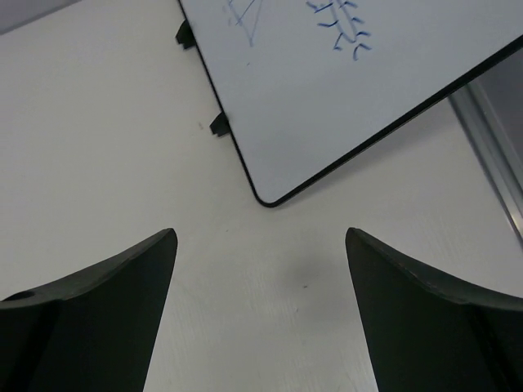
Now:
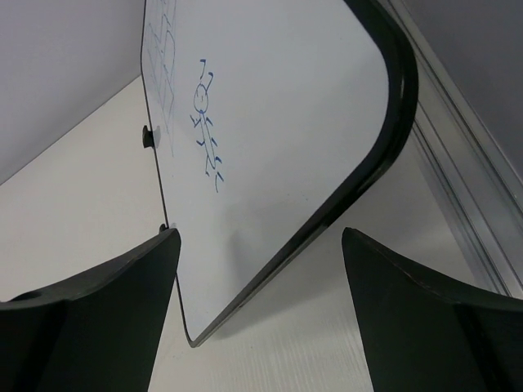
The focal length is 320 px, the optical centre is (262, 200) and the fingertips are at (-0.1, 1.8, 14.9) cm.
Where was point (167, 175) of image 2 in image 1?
[233, 67]
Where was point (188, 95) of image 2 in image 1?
out of view
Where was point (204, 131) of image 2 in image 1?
[338, 13]
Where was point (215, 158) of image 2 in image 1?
[357, 33]
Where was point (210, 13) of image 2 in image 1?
out of view
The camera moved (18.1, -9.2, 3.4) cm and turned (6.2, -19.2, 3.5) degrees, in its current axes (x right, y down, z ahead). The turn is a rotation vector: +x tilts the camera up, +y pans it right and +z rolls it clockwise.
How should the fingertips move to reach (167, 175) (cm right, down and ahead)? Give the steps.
In image 1: (233, 67)
Lens distortion: small
With the camera's turn undone = (233, 67) rotated by (-6.2, 19.2, -3.5) degrees = (334, 103)
Shift in x = 334 - 167 = 167 px
Pixels from centre = 334 - 262 = 72 px
Depth = (focal length × move right - pixels from centre × move ahead) / shift = (320 × 18.1 - 72 × 3.4) / 167 = (5792 - 244.8) / 167 = 5547.2 / 167 = 33.2 cm
Right of the camera = (x - centre x) × depth / focal length = (167 - 262) × 33.2 / 320 = -9.9 cm
Down from the camera = (y - centre y) × depth / focal length = (175 - 200) × 33.2 / 320 = -2.6 cm
Offset = (right, down, depth) - fingertips = (-9.9, -2.6, 33.2) - (-0.1, 1.8, 14.9) = (-9.8, -4.4, 18.3) cm
Between the fingers? no
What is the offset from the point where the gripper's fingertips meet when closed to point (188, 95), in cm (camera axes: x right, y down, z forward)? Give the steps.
In image 1: out of view, so can't triangulate
Depth by eye ≈ 24.8 cm
Right of the camera = (x - centre x) × depth / focal length = (188 - 262) × 24.8 / 320 = -5.7 cm
Down from the camera = (y - centre y) × depth / focal length = (95 - 200) × 24.8 / 320 = -8.1 cm
Offset = (right, down, depth) - fingertips = (-5.7, -8.1, 24.8) - (-0.1, 1.8, 14.9) = (-5.6, -9.9, 9.9) cm
Between the fingers? no
